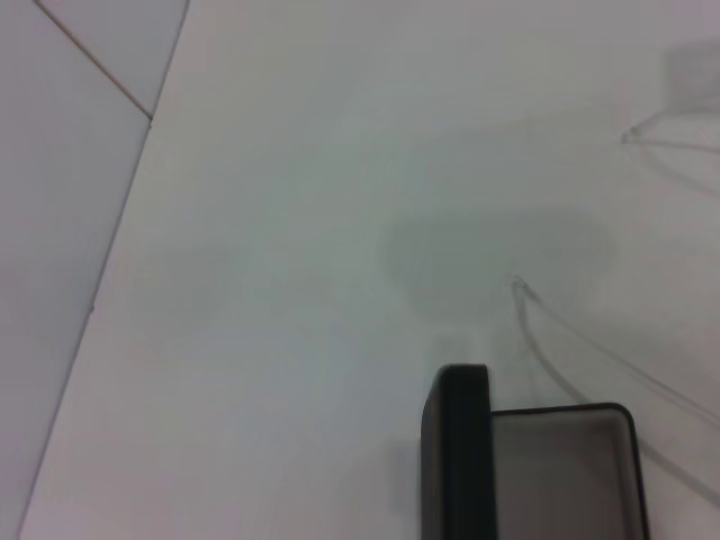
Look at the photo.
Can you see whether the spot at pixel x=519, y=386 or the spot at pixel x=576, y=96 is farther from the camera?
the spot at pixel x=576, y=96
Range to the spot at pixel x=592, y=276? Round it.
0.31 meters
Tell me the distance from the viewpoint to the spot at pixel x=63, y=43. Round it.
0.40 meters
